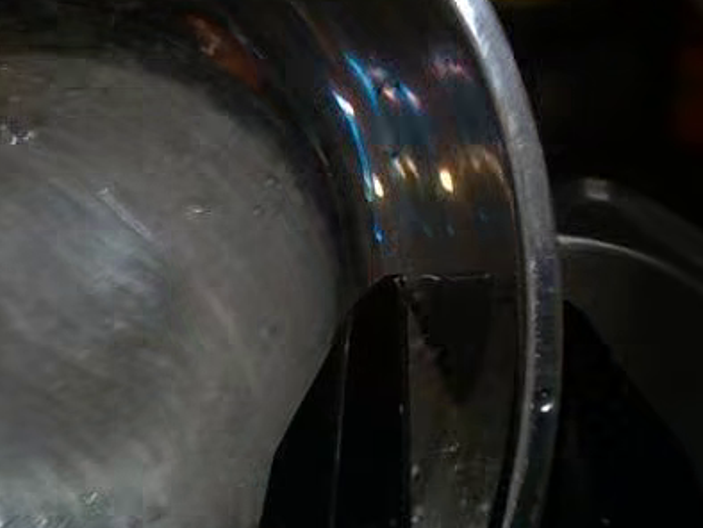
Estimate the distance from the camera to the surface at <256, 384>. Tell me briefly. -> The surface at <256, 384> is at a depth of 125 millimeters.
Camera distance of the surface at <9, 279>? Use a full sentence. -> From the viewpoint of this photo, the surface at <9, 279> is 134 millimeters away.
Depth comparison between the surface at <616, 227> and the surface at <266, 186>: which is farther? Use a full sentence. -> Between the surface at <616, 227> and the surface at <266, 186>, the one lying at greater depth is the surface at <616, 227>.
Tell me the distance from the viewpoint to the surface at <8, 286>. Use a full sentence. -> The z-distance from the camera to the surface at <8, 286> is 134 millimeters.
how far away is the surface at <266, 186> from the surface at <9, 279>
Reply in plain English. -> Straight-line distance, the surface at <9, 279> to the surface at <266, 186>: 51 millimeters.
